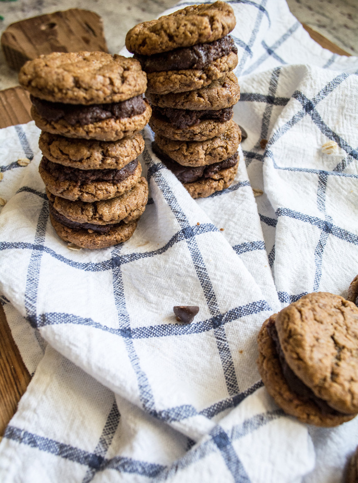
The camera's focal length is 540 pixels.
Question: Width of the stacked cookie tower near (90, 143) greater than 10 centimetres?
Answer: No

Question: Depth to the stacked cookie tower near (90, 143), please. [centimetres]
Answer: 27.5 centimetres

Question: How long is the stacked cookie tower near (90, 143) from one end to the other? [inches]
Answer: 3.9 inches

